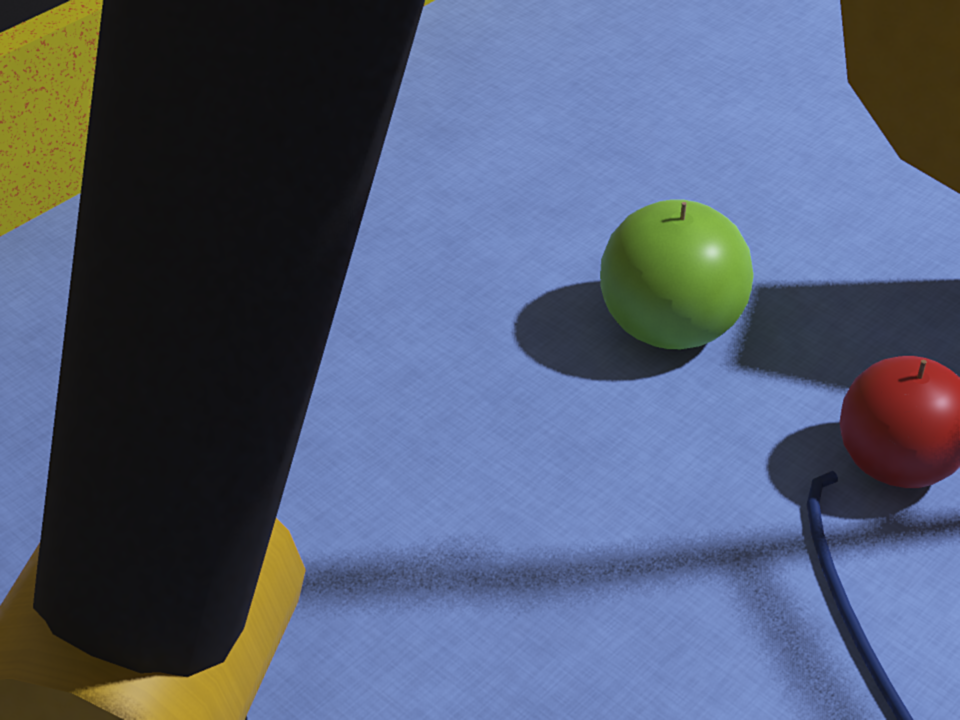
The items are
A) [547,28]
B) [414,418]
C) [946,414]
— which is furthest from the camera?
[547,28]

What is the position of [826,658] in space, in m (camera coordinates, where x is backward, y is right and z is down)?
(-0.726, 0.154, 0.133)

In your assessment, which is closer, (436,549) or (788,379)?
(436,549)

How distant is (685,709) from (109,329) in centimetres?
40.1

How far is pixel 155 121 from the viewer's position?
33.5 centimetres

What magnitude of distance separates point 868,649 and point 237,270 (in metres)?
0.452

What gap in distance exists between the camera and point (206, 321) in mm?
370

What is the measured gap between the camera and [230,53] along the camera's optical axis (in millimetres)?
317

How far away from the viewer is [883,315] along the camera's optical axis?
2.940 ft

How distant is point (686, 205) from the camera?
0.849 metres

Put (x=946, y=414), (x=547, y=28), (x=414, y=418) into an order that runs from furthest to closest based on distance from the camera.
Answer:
1. (x=547, y=28)
2. (x=414, y=418)
3. (x=946, y=414)

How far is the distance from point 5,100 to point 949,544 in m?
0.551

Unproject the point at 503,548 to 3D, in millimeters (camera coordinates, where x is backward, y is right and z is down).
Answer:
(-772, 11, 89)

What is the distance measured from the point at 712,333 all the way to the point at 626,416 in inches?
2.47

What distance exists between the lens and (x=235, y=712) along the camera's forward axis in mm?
508

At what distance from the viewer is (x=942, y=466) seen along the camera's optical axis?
0.770 meters

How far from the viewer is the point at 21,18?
2638 millimetres

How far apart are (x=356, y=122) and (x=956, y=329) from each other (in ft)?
2.025

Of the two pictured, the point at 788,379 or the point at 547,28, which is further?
the point at 547,28

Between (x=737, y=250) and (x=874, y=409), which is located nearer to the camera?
(x=874, y=409)

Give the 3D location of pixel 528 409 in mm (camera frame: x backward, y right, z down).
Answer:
(-841, 25, 26)

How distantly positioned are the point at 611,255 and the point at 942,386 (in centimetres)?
18.2

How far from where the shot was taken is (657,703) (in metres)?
0.708
